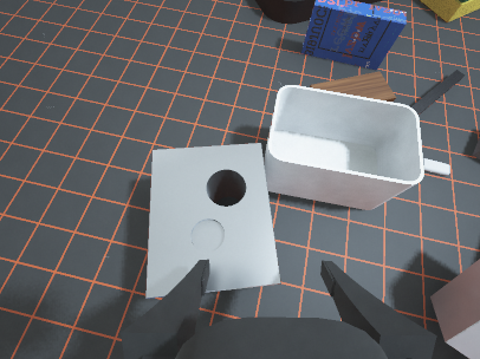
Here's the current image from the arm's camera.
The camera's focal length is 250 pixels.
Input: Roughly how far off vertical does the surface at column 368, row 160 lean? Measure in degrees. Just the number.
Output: 90
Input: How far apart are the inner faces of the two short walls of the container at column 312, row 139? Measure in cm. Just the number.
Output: 11
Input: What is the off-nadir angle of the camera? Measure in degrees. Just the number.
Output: 24
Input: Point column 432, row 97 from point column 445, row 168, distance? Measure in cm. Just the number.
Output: 9
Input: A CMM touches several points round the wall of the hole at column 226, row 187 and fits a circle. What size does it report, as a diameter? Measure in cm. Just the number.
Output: 3
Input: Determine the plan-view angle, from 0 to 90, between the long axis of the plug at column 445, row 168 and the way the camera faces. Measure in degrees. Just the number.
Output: 76
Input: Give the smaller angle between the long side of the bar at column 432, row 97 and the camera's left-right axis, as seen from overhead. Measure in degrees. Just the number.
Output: 39
